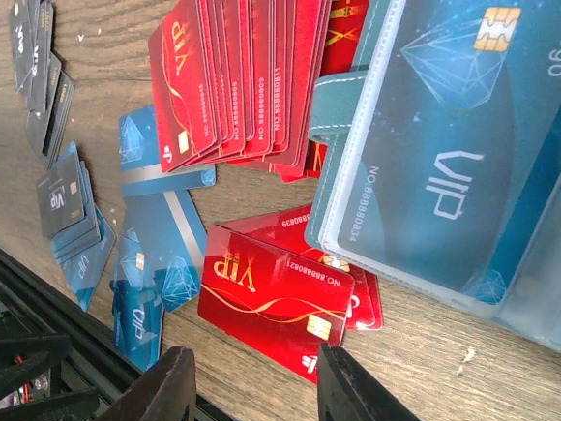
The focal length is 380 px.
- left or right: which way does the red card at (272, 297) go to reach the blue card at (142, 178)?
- left
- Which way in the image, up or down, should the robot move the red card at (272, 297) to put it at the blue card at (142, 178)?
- up
